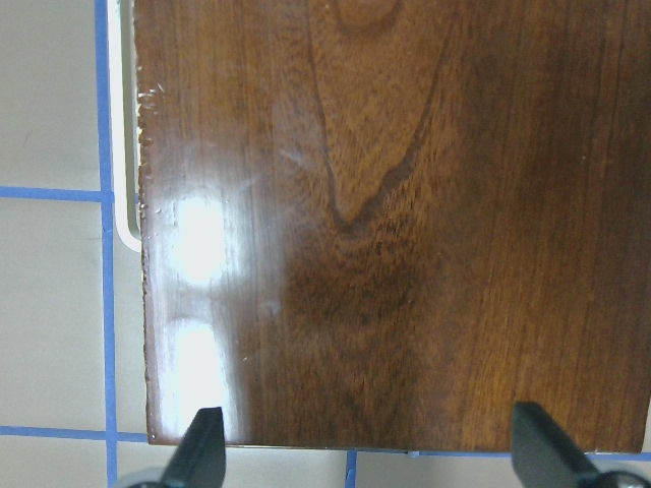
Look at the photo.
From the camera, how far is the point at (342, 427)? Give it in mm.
238

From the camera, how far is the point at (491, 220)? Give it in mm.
221

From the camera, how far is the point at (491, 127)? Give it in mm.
214

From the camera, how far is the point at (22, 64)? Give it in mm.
415

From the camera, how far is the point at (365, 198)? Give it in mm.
220

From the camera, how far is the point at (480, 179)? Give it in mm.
218

